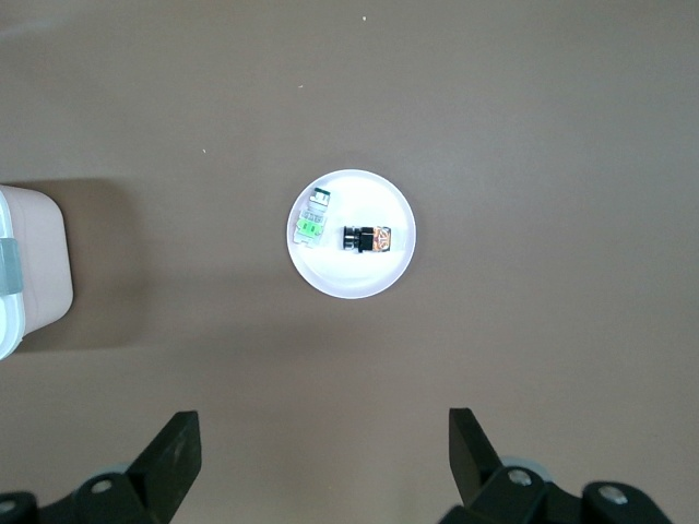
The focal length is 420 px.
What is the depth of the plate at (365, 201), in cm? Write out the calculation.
Physical span ≈ 18.6 cm
Edge pixels: (351, 169), (351, 298)
Apparent span = 298 - 169 = 129 px
Distance from the camera = focal length * physical span / apparent span = 420 * 18.6 / 129 = 60.6 cm
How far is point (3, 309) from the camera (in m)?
0.484
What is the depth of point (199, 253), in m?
0.630
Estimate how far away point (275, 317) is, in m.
0.639
